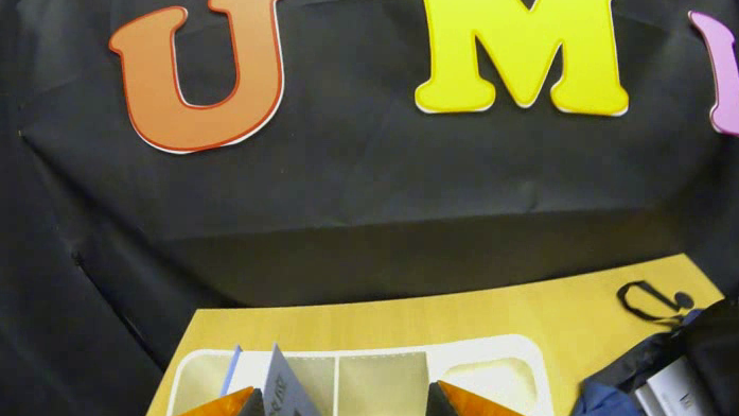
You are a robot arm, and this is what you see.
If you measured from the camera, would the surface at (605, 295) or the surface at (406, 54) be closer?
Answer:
the surface at (406, 54)
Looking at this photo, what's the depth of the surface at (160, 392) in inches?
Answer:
14.6 in
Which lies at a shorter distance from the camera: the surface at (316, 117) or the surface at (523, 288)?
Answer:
the surface at (316, 117)
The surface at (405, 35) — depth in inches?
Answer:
14.7 in
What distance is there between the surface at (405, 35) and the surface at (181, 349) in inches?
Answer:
24.9 in
